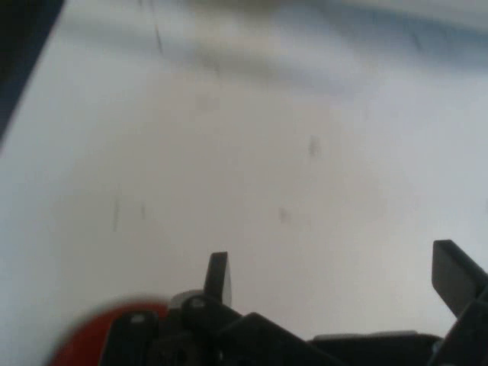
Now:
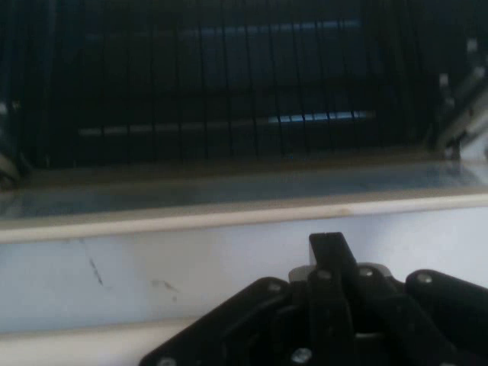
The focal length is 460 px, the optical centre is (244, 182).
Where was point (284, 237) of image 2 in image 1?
[331, 57]
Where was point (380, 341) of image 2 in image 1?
on the gripper
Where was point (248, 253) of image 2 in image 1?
[295, 60]
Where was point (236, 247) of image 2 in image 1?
[285, 52]
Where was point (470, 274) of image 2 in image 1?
out of view
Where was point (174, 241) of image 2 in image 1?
[232, 29]
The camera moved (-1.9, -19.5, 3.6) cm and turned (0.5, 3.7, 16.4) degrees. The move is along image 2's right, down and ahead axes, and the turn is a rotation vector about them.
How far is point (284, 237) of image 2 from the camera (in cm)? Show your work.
In image 1: (331, 57)
Lens distortion: small
Corrected for the turn = (331, 57) rotated by (-0.5, -3.7, -16.4) degrees = (263, 47)
Disparity in y = 47 - 237 = -190 px
Pixels from centre = 47 - 182 = -135 px
Depth = (focal length · move down - pixels from centre · move ahead) / disparity = (460 · (-19.5) - (-135) · 3.6) / (-190) = (-8970 - (-486)) / (-190) = -8484 / (-190) = 44.7 cm
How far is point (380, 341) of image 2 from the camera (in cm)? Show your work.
In image 1: it moves with the camera, so can't triangulate
Depth ≈ 11.2 cm
